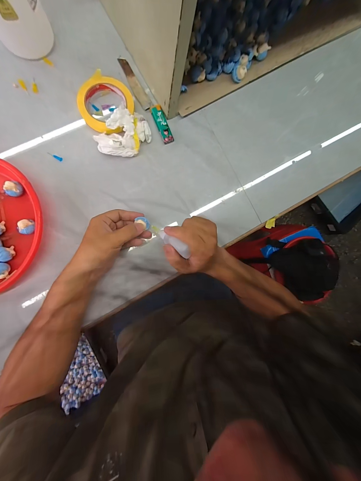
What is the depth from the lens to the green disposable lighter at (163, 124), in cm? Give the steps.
Edge pixels: (154, 105), (170, 143)
Physical size across the line of sight ≈ 8.5 cm
Size in pixels = sqrt((170 - 154)^2 + (143 - 105)^2) = 41 px
Focal length ≈ 190 px
Distance = focal length * physical size / size in pixels = 190 * 8.5 / 41 = 39.4 cm
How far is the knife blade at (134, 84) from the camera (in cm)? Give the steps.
Edge pixels: (118, 58), (149, 109)
Physical size across the line of sight ≈ 12.6 cm
Size in pixels = sqrt((149 - 118)^2 + (109 - 58)^2) = 60 px
Distance = focal length * physical size / size in pixels = 190 * 12.6 / 60 = 39.9 cm
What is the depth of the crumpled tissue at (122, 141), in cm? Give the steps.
Edge pixels: (141, 115), (106, 154)
Physical size across the line of sight ≈ 10.4 cm
Size in pixels = sqrt((141 - 106)^2 + (154 - 115)^2) = 52 px
Distance = focal length * physical size / size in pixels = 190 * 10.4 / 52 = 38.0 cm
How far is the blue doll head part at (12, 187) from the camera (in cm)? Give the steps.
Edge pixels: (2, 189), (23, 189)
Physical size across the line of sight ≈ 3.8 cm
Size in pixels = 23 - 2 = 21 px
Distance = focal length * physical size / size in pixels = 190 * 3.8 / 21 = 34.4 cm
